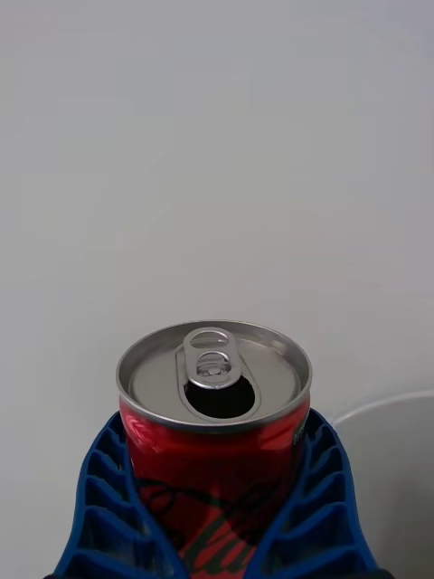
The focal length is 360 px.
How far off is point (379, 123) from whoever took this picture? Roughly is fine.
That's 29 centimetres.
In the actual world, point (251, 283) is how far from point (94, 381)? Roughly is fine.
21 centimetres or so.
Estimate the true distance between point (250, 308) and point (379, 123). Roughly is fine.
19 centimetres or so.
Please determine how far apart point (122, 226) and point (224, 255) are. Roughly is fine.
Approximately 11 centimetres.
